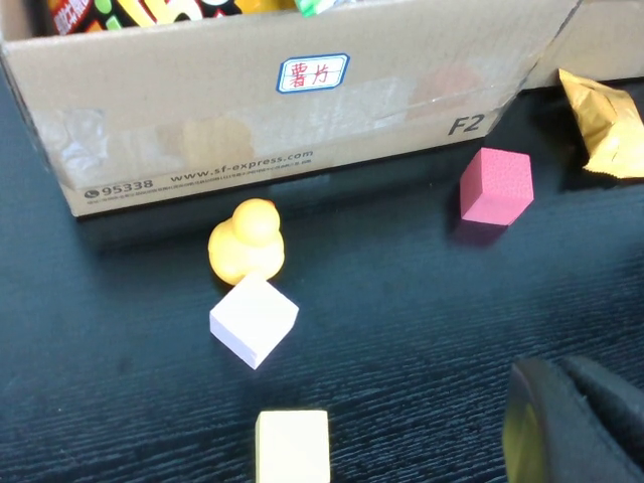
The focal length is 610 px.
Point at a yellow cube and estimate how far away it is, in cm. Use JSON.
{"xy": [292, 438], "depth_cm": 31.8}
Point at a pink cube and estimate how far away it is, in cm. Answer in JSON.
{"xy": [497, 193], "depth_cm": 41.6}
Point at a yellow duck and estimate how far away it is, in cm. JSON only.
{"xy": [247, 242], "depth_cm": 36.9}
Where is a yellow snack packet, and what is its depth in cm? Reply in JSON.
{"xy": [609, 121], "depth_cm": 47.2}
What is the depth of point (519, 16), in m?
0.34
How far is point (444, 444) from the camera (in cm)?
36.5
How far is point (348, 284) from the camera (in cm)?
40.4
